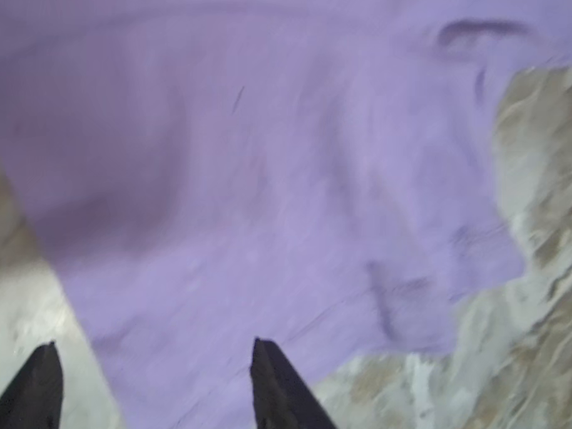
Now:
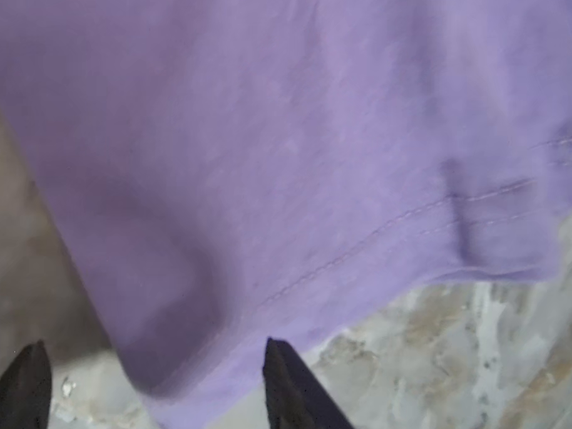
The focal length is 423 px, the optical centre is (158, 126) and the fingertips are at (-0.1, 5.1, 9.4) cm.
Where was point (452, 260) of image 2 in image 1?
[379, 336]
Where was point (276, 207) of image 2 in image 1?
[242, 302]
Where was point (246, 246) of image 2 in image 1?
[220, 332]
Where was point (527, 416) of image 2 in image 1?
out of view
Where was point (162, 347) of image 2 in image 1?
[158, 412]
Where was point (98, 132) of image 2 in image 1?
[108, 254]
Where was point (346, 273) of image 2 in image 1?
[299, 349]
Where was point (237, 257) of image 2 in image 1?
[213, 341]
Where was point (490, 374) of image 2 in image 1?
[426, 423]
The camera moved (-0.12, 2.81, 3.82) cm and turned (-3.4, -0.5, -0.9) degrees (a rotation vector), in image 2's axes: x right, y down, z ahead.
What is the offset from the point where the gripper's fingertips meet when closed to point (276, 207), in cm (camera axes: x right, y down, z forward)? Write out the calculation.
In image 1: (242, 302)
Lens distortion: small, but non-square pixels can throw off triangulation
Depth ≈ 10.7 cm
Right of the camera = (x - centre x) · depth / focal length = (276 - 158) · 10.7 / 423 = 3.0 cm
Down from the camera = (y - centre y) · depth / focal length = (207 - 126) · 10.7 / 423 = 2.0 cm
Offset = (right, down, depth) - fingertips = (3.0, 2.0, 10.7) - (-0.1, 5.1, 9.4) = (3.1, -3.1, 1.3) cm
Is that point where the fingertips would close? no
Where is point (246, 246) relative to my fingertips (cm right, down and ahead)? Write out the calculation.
In image 1: (220, 332)
Lens distortion: small, but non-square pixels can throw off triangulation
Depth ≈ 10.7 cm
Right of the camera ≈ 2.2 cm
Down from the camera ≈ 2.8 cm
Offset = (right, down, depth) - fingertips = (2.2, 2.8, 10.7) - (-0.1, 5.1, 9.4) = (2.3, -2.3, 1.3) cm
Is that point where the fingertips would close? no
